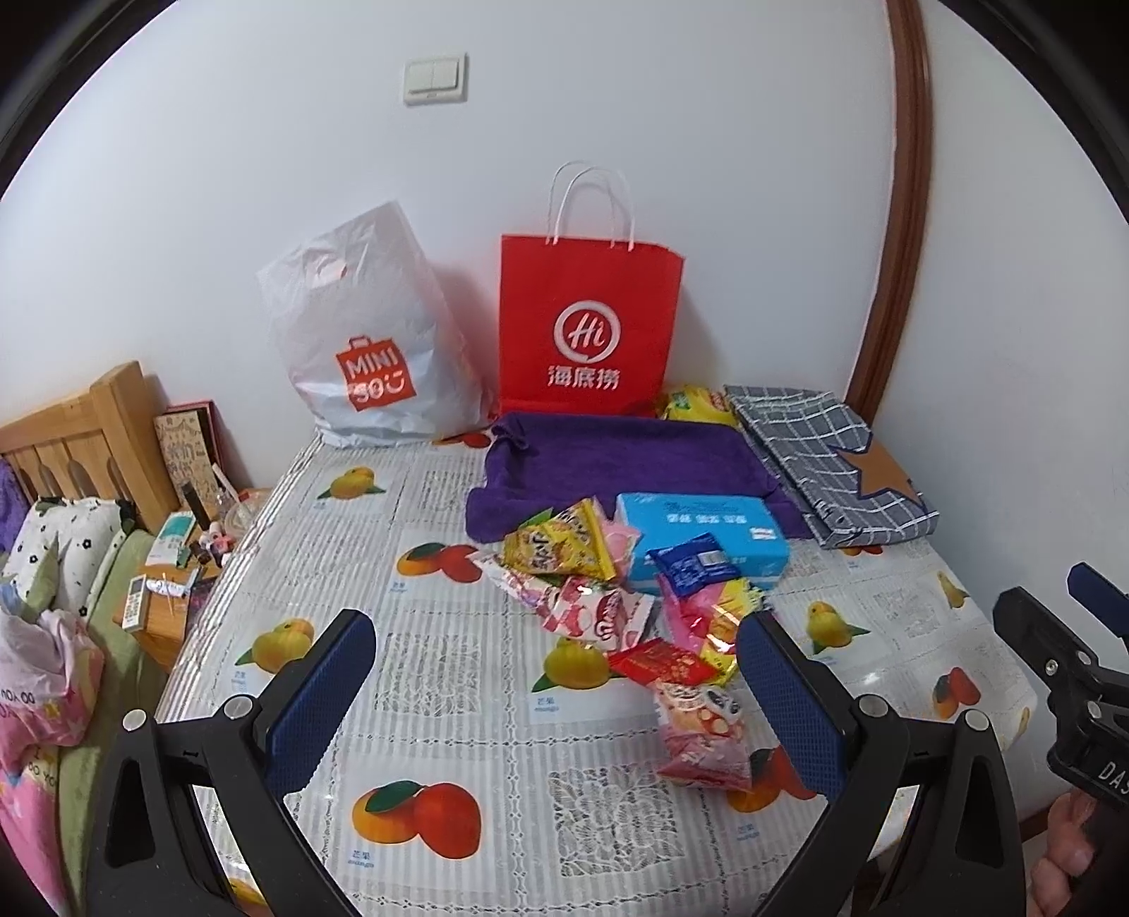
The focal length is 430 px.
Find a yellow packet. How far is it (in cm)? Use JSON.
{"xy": [558, 547], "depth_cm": 32.1}
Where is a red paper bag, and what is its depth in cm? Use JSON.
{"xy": [590, 332], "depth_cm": 53.7}
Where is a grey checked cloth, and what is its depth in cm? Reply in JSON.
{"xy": [826, 459], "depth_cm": 56.9}
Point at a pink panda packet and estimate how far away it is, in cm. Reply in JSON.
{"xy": [699, 734], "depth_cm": 21.9}
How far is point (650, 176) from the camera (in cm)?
49.5
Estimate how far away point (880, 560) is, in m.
0.424
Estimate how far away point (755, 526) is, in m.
0.374
